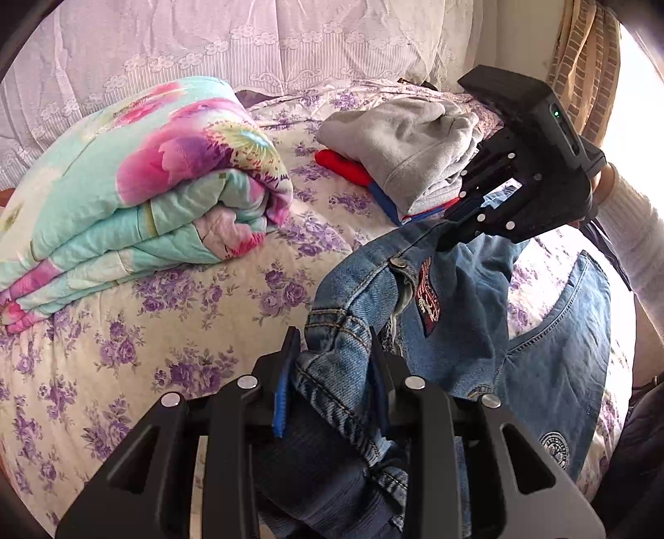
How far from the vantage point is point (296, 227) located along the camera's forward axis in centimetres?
26.3

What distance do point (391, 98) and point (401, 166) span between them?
1.345 ft

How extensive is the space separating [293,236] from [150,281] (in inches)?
5.95

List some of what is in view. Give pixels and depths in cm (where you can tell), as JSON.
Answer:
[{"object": "sheet", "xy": [174, 340], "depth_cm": 17.1}, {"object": "folded floral quilt", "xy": [145, 187], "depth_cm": 16.1}, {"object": "lace curtain", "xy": [249, 42]}]

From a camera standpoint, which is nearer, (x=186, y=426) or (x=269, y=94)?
(x=186, y=426)

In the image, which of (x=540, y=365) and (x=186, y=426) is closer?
(x=186, y=426)

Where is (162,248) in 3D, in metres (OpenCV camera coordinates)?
(-0.150, -0.022, 0.194)

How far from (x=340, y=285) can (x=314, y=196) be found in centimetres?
23.0

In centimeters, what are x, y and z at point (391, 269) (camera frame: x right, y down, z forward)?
(3.4, -0.2, 13.7)

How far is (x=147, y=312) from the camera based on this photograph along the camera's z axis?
17.9 cm

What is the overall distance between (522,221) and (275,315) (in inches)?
7.93

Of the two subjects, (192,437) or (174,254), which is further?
(174,254)

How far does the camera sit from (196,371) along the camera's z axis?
0.524 ft

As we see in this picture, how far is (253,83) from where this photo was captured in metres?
0.45

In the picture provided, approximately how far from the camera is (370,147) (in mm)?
292

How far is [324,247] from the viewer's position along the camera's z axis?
252mm

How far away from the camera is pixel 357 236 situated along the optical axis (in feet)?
0.93

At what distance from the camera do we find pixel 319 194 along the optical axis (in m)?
0.33
